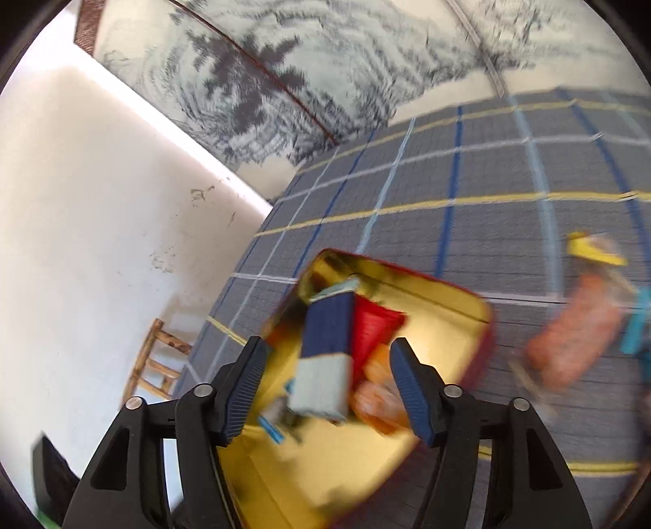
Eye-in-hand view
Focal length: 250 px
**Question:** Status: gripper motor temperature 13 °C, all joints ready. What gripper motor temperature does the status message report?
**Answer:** 13 °C

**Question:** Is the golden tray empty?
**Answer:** No, there are several packaged items in it.

**Question:** Guess how far the point at 379,280 is from the lens.
**Answer:** about 224 mm

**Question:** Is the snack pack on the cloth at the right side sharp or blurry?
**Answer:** Blurry

**Question:** With the navy pack at 328,350 as zero, what's the depth of the point at 362,98?
**Answer:** about 323 mm

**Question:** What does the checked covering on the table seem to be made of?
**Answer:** Woven fabric

**Question:** Please tell me whether the point at 310,329 or the point at 147,152 is farther from the camera.
**Answer:** the point at 147,152

**Question:** closer to camera: the point at 393,318 or the point at 303,199?
**Answer:** the point at 393,318

